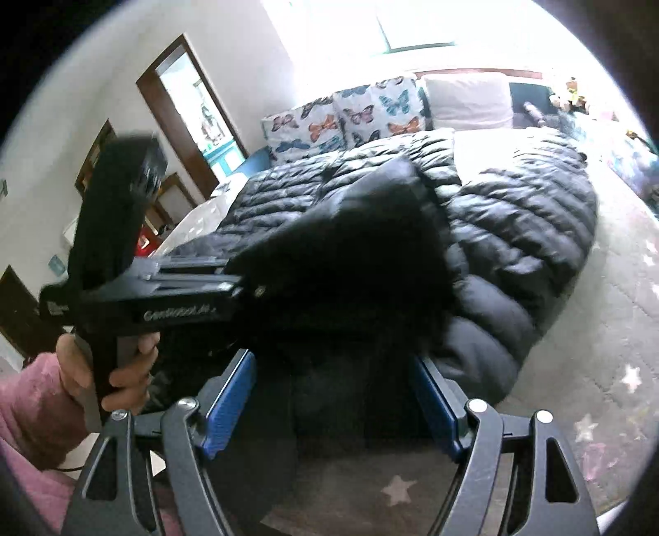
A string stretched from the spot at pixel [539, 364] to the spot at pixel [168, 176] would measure 2.665 metres.
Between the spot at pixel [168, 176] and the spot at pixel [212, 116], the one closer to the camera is the spot at pixel [168, 176].
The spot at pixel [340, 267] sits 0.101 metres from the camera.
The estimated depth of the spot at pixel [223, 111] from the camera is 1.459 metres.
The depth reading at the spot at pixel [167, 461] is 0.042 metres.
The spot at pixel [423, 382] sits 0.089 metres from the camera.
